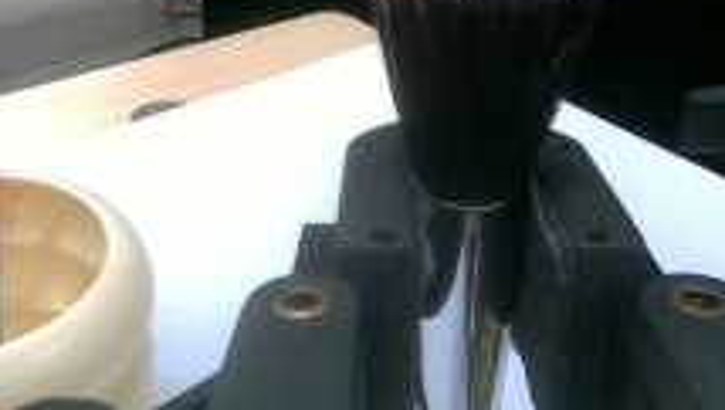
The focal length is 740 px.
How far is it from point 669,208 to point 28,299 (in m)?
0.38

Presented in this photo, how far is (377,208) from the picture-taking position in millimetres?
82

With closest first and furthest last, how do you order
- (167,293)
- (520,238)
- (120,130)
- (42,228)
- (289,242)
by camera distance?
1. (520,238)
2. (42,228)
3. (167,293)
4. (289,242)
5. (120,130)

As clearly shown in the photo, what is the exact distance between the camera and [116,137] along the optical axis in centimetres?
44.3

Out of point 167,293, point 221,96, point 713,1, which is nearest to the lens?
point 167,293

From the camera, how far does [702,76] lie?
1024mm

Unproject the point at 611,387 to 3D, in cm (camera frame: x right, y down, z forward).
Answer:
(2.6, 1.9, 7.8)

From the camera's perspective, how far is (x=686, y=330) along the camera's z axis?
65mm

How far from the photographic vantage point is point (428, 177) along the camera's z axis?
0.282 ft

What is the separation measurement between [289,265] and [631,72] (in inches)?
34.79

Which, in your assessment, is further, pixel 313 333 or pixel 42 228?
pixel 42 228

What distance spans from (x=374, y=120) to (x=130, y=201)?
7.07 inches

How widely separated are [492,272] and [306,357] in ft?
0.11

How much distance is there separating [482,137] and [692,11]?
3.453ft

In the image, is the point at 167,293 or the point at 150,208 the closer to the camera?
the point at 167,293

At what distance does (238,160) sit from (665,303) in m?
0.39

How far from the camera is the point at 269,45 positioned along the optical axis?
0.62 meters

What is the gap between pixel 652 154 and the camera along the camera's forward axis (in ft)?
1.72

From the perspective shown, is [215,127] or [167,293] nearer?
[167,293]

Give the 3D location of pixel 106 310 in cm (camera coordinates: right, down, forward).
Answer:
(-7.1, 2.9, 21.1)

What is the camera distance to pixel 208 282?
36.0cm

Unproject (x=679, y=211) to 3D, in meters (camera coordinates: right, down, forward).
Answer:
(0.204, 0.004, 0.466)

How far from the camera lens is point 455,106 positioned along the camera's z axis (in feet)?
0.26
